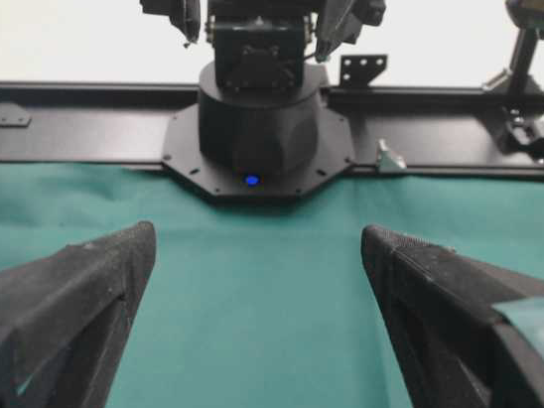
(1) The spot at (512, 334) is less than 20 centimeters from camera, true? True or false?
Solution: true
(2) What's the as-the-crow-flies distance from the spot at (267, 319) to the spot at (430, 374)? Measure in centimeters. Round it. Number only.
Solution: 38
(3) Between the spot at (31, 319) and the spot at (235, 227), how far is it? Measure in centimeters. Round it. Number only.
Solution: 49
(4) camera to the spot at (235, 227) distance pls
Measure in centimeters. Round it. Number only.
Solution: 59
